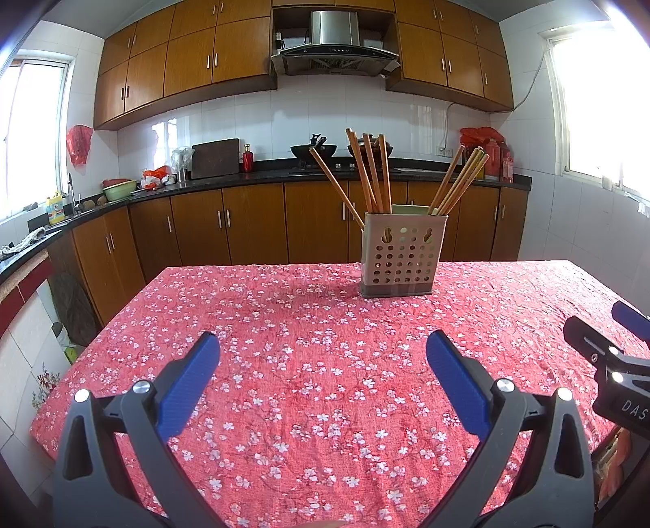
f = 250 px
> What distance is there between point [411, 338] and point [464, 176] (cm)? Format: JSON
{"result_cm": 23.9}
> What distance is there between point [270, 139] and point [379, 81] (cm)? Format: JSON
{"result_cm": 103.0}
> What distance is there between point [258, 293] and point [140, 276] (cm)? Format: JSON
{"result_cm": 161.7}
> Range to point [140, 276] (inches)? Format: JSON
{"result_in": 57.9}
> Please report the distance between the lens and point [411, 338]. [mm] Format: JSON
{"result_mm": 305}
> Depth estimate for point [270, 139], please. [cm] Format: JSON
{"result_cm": 174.8}
